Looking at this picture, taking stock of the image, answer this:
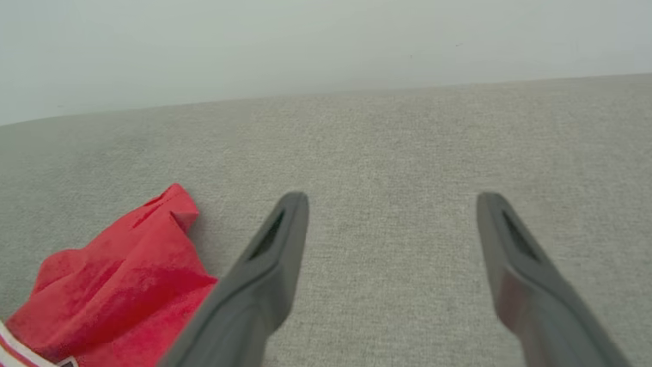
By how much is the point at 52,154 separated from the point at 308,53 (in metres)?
0.360

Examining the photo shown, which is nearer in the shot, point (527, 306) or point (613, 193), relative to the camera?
point (527, 306)

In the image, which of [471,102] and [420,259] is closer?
[420,259]

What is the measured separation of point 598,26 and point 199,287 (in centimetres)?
58.4

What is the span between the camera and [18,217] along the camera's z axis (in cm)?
41.5

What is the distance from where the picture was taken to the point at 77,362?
259 mm

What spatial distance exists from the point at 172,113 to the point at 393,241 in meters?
0.374

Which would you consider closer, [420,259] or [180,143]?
[420,259]

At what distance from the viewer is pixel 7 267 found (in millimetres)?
361

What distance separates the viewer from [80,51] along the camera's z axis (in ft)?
2.529

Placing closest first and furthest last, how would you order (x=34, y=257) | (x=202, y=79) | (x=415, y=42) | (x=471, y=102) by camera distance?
(x=34, y=257)
(x=471, y=102)
(x=415, y=42)
(x=202, y=79)

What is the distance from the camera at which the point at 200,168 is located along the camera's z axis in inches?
15.99

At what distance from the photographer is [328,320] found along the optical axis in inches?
9.82

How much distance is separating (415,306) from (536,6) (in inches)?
19.07

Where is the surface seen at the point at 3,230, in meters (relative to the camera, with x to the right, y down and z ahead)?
(-0.283, 0.042, 0.403)

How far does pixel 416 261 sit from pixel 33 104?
35.65 inches

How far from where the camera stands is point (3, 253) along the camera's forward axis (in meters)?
0.377

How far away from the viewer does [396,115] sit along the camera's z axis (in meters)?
0.415

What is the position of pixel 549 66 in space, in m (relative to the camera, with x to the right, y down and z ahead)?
(0.327, -0.173, 0.574)

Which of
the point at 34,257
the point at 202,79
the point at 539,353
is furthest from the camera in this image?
the point at 202,79

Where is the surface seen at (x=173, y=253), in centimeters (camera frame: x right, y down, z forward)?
(-9.4, 4.4, 27.7)

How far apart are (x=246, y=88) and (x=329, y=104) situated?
30.2 centimetres

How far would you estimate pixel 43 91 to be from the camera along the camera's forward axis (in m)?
0.853
